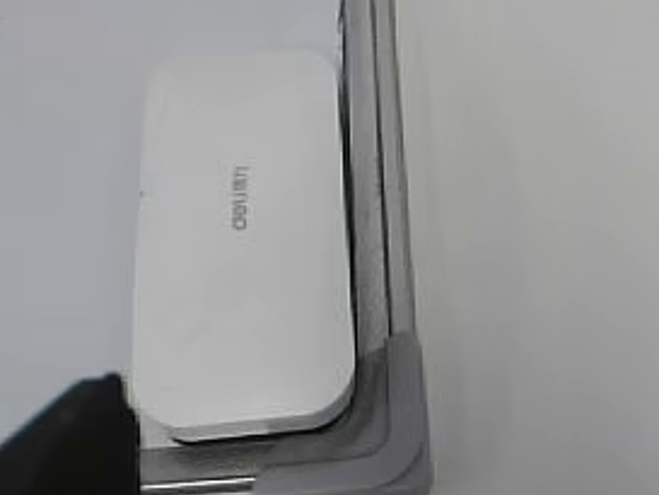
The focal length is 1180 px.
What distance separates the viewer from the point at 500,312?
360mm

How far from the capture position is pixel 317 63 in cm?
38.5

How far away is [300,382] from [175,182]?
0.079 meters

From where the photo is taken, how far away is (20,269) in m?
0.378

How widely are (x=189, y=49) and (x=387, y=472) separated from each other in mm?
178

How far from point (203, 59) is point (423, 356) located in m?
0.121

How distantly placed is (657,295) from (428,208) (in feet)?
0.258

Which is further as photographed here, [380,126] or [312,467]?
[380,126]

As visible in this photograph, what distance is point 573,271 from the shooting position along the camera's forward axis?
365 mm

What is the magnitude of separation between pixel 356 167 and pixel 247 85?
0.142 ft

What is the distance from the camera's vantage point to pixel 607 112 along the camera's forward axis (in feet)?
1.307

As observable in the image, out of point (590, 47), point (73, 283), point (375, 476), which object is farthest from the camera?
point (590, 47)

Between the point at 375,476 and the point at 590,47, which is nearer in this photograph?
the point at 375,476

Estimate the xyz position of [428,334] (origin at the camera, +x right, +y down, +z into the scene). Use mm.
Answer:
(30, 26, 358)

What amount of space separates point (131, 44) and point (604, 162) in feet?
0.563

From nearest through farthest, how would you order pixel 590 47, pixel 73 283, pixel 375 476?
pixel 375 476, pixel 73 283, pixel 590 47

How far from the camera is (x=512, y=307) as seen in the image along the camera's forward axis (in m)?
0.361

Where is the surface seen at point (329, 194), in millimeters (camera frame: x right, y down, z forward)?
(0, -16, 350)

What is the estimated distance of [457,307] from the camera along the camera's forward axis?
363 millimetres

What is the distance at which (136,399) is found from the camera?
0.321 metres

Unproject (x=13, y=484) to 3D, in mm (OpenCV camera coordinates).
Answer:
(-25, 19, 98)

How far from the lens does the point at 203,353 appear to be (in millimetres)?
325

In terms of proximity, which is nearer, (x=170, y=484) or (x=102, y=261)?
(x=170, y=484)
